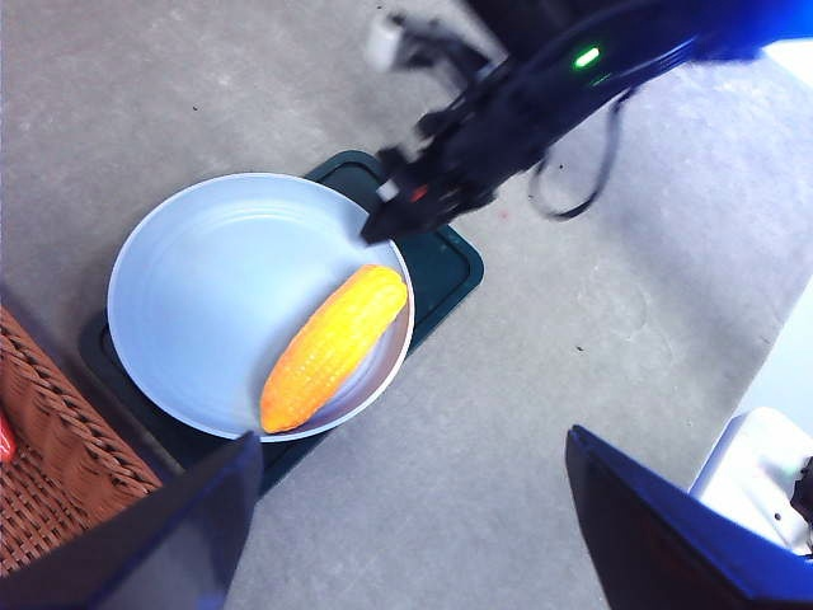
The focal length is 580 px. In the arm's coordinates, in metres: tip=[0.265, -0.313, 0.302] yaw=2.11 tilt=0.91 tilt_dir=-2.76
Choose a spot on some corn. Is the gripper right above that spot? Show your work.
Corn: pixel (346, 327)
Spot straight below the gripper: (333, 580)
Gap right in the picture ≈ -0.005 m, after correcting for the viewing angle (in raw pixels, the point is right of the landing spot)
Gap up in the picture ≈ 0.149 m
Picture right, in the arm's axes = (cos(yaw), sin(yaw)) = (cos(2.11), sin(2.11)) = (-0.513, 0.858)
Picture up, in the arm's axes = (-sin(yaw), cos(yaw)) = (-0.858, -0.513)
Move = gap right × picture right + gap up × picture up = -0.005 × (-0.513, 0.858) + 0.149 × (-0.858, -0.513) = (-0.125, -0.081) m
Goal = tip + move = (0.265, -0.313) + (-0.125, -0.081) = (0.140, -0.394) m
Length of the move = √((-0.125)² + (-0.081)²) = 0.149 m
Lined up (within 0.02 m)? 0.149 ≥ 0.02, so no
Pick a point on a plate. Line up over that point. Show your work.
Plate: pixel (230, 266)
Spot straight below the gripper: (333, 580)
Gap right in the picture ≈ -0.091 m
Gap up in the picture ≈ 0.210 m
Picture right, in the arm's axes = (cos(yaw), sin(yaw)) = (cos(2.11), sin(2.11)) = (-0.513, 0.858)
Picture up, in the arm's axes = (-sin(yaw), cos(yaw)) = (-0.858, -0.513)
Move = gap right × picture right + gap up × picture up = -0.091 × (-0.513, 0.858) + 0.210 × (-0.858, -0.513) = (-0.133, -0.186) m
Goal = tip + move = (0.265, -0.313) + (-0.133, -0.186) = (0.132, -0.499) m
Length of the move = √((-0.133)² + (-0.186)²) = 0.229 m
Lined up before the move (within 0.02 m)? 0.229 ≥ 0.02, so no
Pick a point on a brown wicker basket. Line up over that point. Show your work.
Brown wicker basket: pixel (74, 475)
Spot straight below the gripper: (333, 580)
Gap right in the picture ≈ -0.148 m
Gap up in the picture ≈ 0.047 m
Picture right, in the arm's axes = (cos(yaw), sin(yaw)) = (cos(2.11), sin(2.11)) = (-0.513, 0.858)
Picture up, in the arm's axes = (-sin(yaw), cos(yaw)) = (-0.858, -0.513)
Move = gap right × picture right + gap up × picture up = -0.148 × (-0.513, 0.858) + 0.047 × (-0.858, -0.513) = (0.036, -0.151) m
Goal = tip + move = (0.265, -0.313) + (0.036, -0.151) = (0.301, -0.464) m
Length of the move = √(0.036² + (-0.151)²) = 0.155 m
Lined up before the move (within 0.02 m)? 0.155 ≥ 0.02, so no
